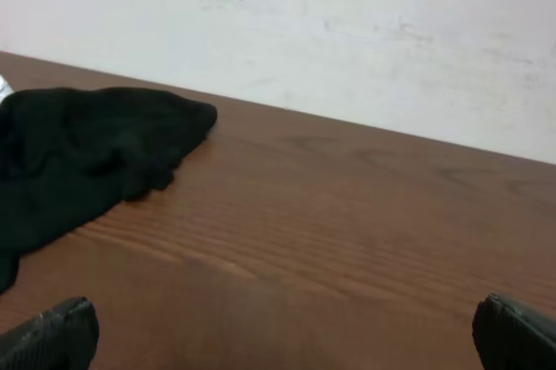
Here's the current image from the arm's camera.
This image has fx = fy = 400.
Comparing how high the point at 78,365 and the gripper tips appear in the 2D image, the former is lower.
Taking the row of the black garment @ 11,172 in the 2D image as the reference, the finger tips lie below it.
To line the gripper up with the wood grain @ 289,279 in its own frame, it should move 0.1 inches right and 5.9 inches down.
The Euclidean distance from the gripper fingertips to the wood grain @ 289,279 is 9.4 inches.
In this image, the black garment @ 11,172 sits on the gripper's left.
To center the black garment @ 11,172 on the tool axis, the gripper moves 9.1 inches left and 2.9 inches down.
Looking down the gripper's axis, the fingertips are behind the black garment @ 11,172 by 9.0 inches.
